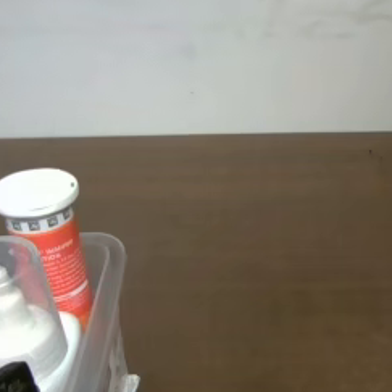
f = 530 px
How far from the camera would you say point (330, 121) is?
0.605 m
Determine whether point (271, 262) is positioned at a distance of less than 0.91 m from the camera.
yep
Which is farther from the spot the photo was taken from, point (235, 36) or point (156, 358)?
point (235, 36)
